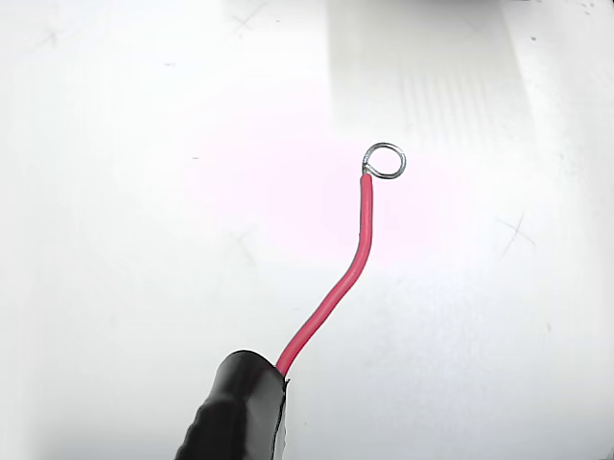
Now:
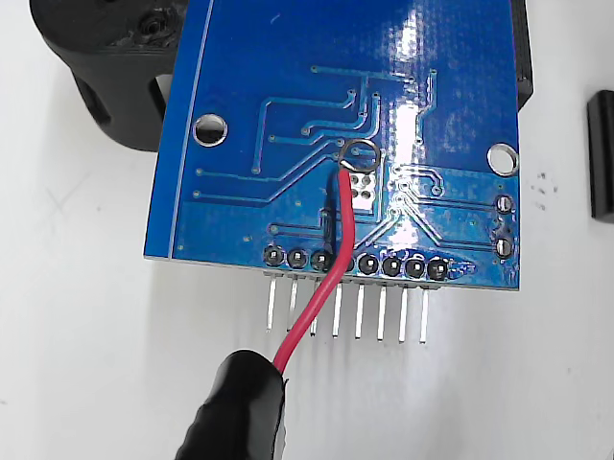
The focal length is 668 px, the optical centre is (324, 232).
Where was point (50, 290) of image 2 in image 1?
[252, 70]
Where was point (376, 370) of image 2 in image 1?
[508, 97]
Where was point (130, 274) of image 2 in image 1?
[319, 54]
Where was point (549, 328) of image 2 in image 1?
out of view
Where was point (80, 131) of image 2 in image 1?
out of view
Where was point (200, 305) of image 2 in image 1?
[376, 66]
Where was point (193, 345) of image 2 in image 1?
[375, 89]
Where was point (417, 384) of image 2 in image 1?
[538, 106]
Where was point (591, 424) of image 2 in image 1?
out of view
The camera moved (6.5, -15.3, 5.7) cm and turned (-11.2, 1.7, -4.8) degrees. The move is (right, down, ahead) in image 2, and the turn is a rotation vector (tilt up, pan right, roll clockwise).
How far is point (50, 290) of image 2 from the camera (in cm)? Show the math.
Match in image 1: (252, 70)
Lens distortion: too large to triangulate
Estimated depth ≈ 21.6 cm
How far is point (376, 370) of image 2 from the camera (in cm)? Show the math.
Match in image 1: (508, 97)
Lens distortion: too large to triangulate
Estimated depth ≈ 21.2 cm
